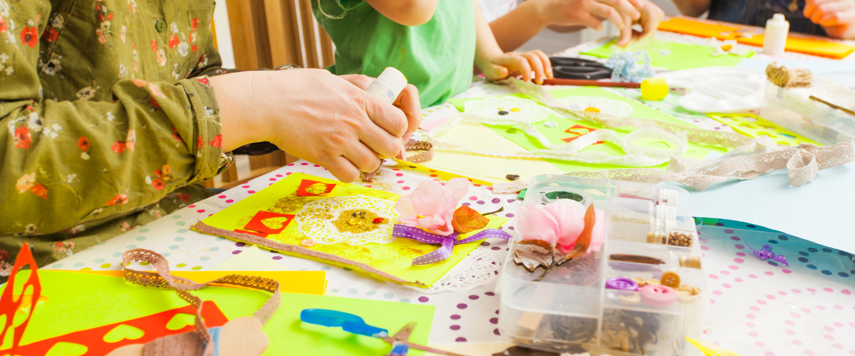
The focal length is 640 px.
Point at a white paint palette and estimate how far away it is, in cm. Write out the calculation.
Location: (718, 89)
Edges: (658, 76), (763, 91)
Size in the image = sqrt((763 - 658)**2 + (91 - 76)**2) = 106 px
True size ~ 16.3 cm
Depth = focal length * true size / size in the image = 640 * 16.3 / 106 = 98.4 cm
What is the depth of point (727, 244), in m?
0.569
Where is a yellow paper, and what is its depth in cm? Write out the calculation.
Location: (366, 253)
Edges: (204, 219), (456, 263)
Size in the image = sqrt((456 - 204)**2 + (263 - 219)**2) = 256 px
True size ~ 21.9 cm
Depth = focal length * true size / size in the image = 640 * 21.9 / 256 = 54.8 cm
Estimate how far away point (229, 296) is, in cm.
48.9
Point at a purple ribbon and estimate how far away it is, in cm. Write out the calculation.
Location: (442, 241)
Edges: (392, 235), (509, 238)
Size in the image = sqrt((509 - 392)**2 + (238 - 235)**2) = 117 px
True size ~ 10.1 cm
Depth = focal length * true size / size in the image = 640 * 10.1 / 117 = 55.2 cm
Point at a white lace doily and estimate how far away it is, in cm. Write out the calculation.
Location: (464, 274)
Edges: (389, 284), (499, 261)
Size in the image = sqrt((499 - 389)**2 + (284 - 261)**2) = 112 px
True size ~ 9.0 cm
Depth = focal length * true size / size in the image = 640 * 9.0 / 112 = 51.4 cm
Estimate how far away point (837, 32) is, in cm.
131.2
